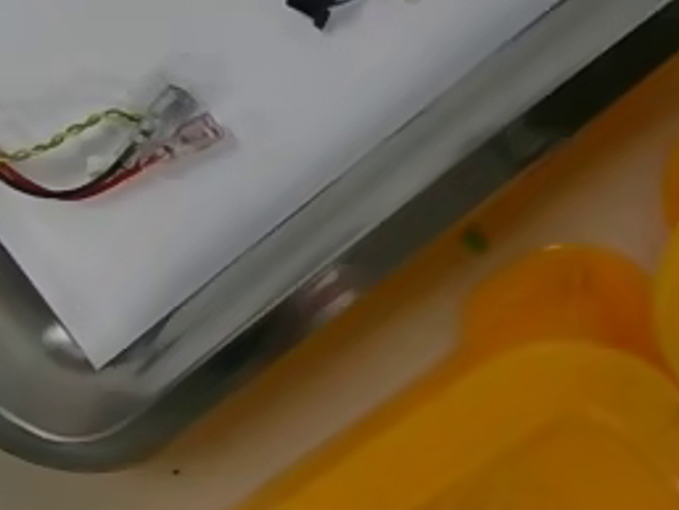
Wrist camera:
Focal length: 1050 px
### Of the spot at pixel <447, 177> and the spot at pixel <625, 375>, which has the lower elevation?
The spot at pixel <447, 177>.

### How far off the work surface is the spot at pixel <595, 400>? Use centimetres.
6.6 cm.

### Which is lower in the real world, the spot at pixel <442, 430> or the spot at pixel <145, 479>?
The spot at pixel <145, 479>.

